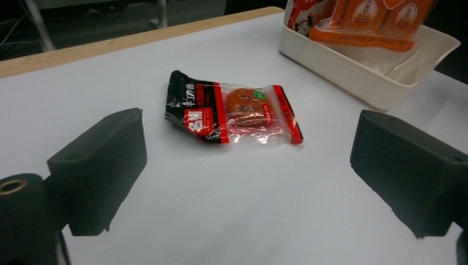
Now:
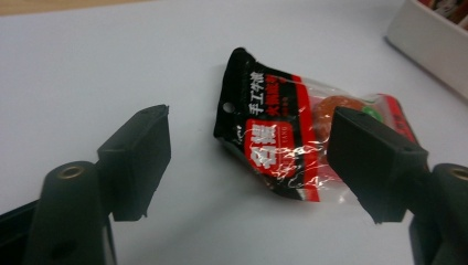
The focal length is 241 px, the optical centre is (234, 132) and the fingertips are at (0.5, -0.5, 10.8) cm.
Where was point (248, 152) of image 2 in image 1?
[187, 125]
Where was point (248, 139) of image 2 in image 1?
[186, 119]
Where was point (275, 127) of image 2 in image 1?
[202, 111]
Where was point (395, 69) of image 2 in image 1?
[286, 69]
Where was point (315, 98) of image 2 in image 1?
[226, 93]
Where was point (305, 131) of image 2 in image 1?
[219, 111]
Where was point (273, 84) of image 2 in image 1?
[200, 89]
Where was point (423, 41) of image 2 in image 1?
[298, 50]
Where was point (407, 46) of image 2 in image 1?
[292, 54]
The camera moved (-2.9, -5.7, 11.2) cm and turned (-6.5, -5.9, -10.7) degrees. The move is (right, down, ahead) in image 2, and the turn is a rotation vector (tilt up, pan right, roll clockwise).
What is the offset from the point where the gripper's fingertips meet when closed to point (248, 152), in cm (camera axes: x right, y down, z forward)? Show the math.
Match in image 1: (187, 125)
Lens distortion: small
With the camera's turn undone = (187, 125) rotated by (6.5, 5.9, 10.7) degrees = (216, 92)
Disparity in y = 92 - 152 = -60 px
Pixels from centre = 92 - 132 = -40 px
Depth = (focal length * move down - pixels from centre * move ahead) / disparity = (241 * (-5.7) - (-40) * 11.2) / (-60) = (-1373.7 - (-448)) / (-60) = -925.7 / (-60) = 15.4 cm
Right of the camera = (x - centre x) * depth / focal length = (248 - 234) * 15.4 / 241 = 0.9 cm
Down from the camera = (y - centre y) * depth / focal length = (152 - 132) * 15.4 / 241 = 1.3 cm
From the fingertips = (right, down, depth) - fingertips = (0.9, 1.3, 15.4) - (0.5, -0.5, 10.8) = (0.4, 1.8, 4.6) cm
Would closing now pinch that exact spot? no
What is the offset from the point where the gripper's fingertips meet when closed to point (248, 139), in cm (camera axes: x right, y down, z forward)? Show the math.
Match in image 1: (186, 119)
Lens distortion: small
With the camera's turn undone = (186, 119) rotated by (6.5, 5.9, 10.7) degrees = (217, 85)
Disparity in y = 85 - 139 = -54 px
Pixels from centre = 85 - 132 = -47 px
Depth = (focal length * move down - pixels from centre * move ahead) / disparity = (241 * (-5.7) - (-47) * 11.2) / (-54) = (-1373.7 - (-526.4)) / (-54) = -847.3 / (-54) = 15.7 cm
Right of the camera = (x - centre x) * depth / focal length = (248 - 234) * 15.7 / 241 = 0.9 cm
Down from the camera = (y - centre y) * depth / focal length = (139 - 132) * 15.7 / 241 = 0.5 cm
From the fingertips = (right, down, depth) - fingertips = (0.9, 0.5, 15.7) - (0.5, -0.5, 10.8) = (0.4, 1.0, 4.9) cm
Would closing now pinch that exact spot? no
